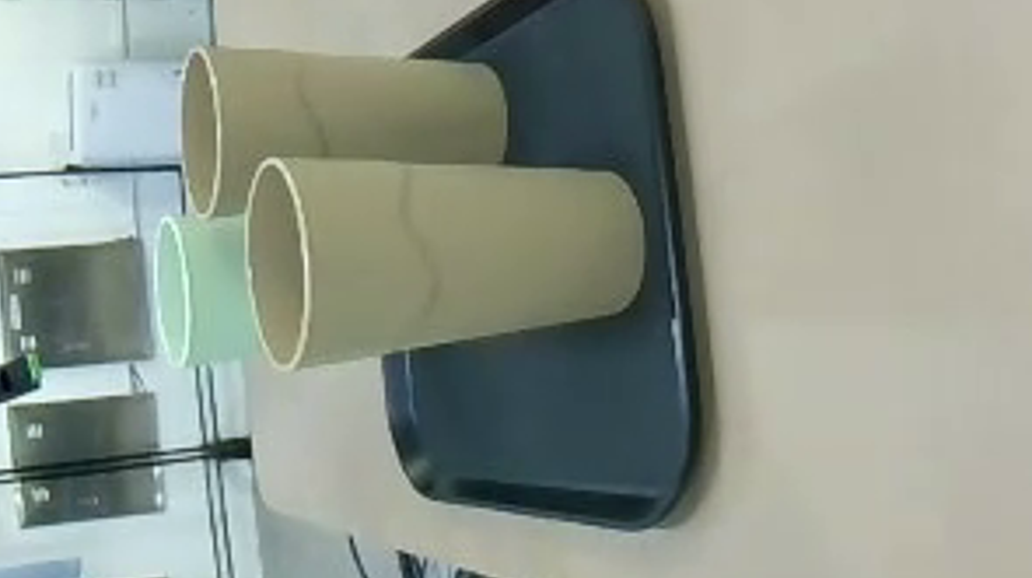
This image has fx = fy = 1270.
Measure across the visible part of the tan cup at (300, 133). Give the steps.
True span ≈ 16.8 cm
Edges: (183, 133), (505, 133)
Apparent span = 505 - 183 = 322 px
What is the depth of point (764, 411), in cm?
48.5
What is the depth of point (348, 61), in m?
0.62
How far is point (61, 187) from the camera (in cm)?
416.8
